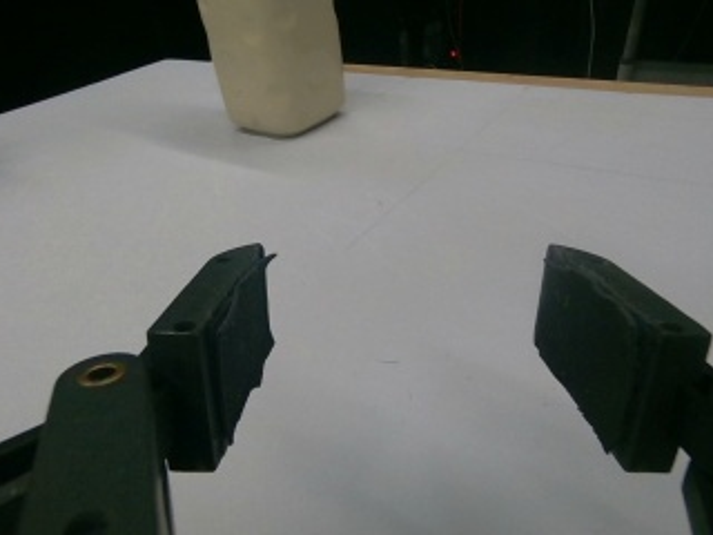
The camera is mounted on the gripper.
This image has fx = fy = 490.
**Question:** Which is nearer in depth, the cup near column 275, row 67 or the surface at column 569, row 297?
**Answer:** The surface at column 569, row 297.

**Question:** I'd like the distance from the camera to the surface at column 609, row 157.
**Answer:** About 292 millimeters.

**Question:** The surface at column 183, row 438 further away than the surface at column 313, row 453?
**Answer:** No.

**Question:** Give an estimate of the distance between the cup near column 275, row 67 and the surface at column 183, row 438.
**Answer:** About 313 millimeters.

